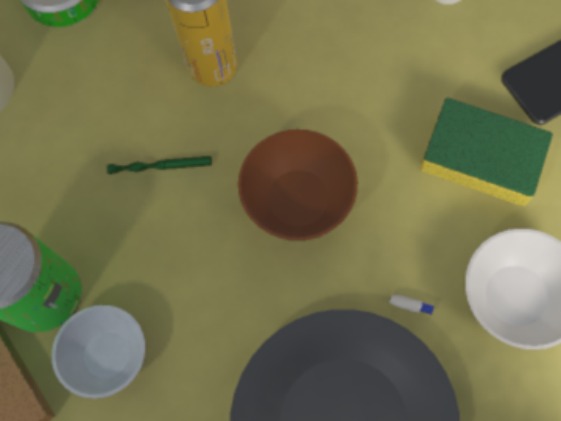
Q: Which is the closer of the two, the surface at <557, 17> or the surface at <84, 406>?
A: The surface at <84, 406>, I think.
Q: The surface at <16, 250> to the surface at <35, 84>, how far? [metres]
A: About 0.249 m.
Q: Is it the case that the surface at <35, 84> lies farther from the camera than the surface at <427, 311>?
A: Yes.
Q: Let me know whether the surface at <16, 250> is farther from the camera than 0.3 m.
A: Yes.
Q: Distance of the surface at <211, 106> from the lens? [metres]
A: Somewhere near 0.711 m.
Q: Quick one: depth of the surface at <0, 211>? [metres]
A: It's roughly 0.679 m from the lens.
